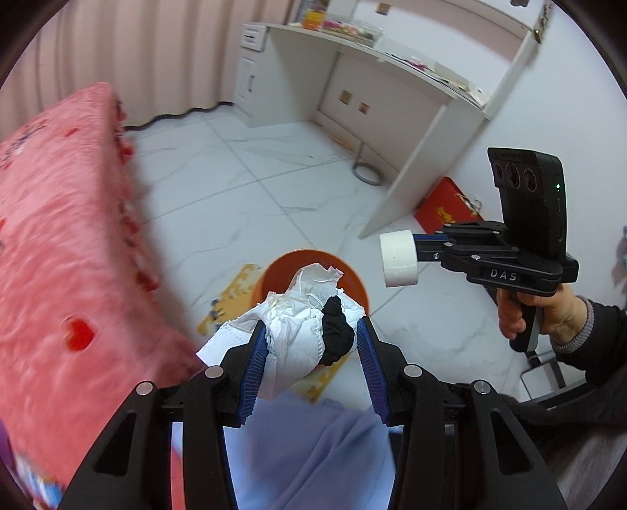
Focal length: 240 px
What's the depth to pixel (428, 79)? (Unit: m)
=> approx. 0.461 meters
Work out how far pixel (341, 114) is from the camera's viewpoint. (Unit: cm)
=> approx. 140.8 centimeters
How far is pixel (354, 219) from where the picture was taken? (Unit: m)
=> approx. 1.113 meters
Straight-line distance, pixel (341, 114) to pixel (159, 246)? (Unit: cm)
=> approx. 140.5 centimeters
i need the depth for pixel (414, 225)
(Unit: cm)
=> approx. 120.1 centimeters
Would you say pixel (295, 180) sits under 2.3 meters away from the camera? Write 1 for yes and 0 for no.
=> 1
